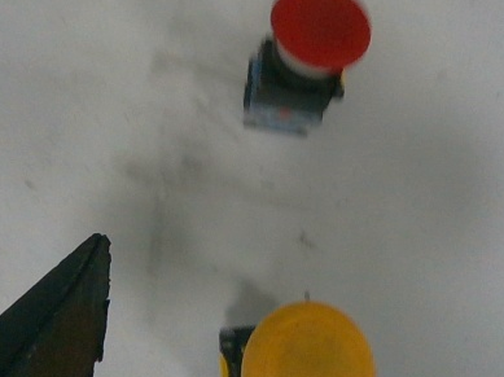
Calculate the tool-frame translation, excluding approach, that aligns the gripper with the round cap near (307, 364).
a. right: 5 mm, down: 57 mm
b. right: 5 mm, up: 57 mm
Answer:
a.
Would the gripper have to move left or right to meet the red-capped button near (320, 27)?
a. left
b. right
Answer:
b.
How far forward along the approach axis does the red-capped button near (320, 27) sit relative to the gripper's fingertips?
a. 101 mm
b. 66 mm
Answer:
a.
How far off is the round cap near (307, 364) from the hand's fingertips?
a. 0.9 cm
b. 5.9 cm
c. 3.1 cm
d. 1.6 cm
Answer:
b.
